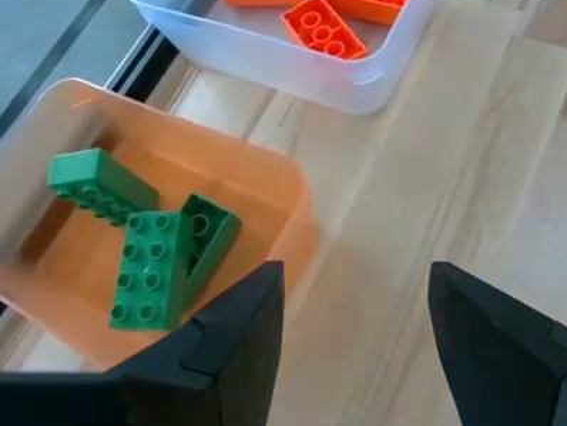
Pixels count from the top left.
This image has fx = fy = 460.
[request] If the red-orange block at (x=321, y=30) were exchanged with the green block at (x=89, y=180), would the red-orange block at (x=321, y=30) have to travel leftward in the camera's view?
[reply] yes
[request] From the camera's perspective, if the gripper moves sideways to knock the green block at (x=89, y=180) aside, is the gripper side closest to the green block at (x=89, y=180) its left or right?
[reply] left
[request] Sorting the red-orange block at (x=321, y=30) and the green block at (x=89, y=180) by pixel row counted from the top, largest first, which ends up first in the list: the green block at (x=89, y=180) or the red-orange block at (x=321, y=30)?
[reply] the green block
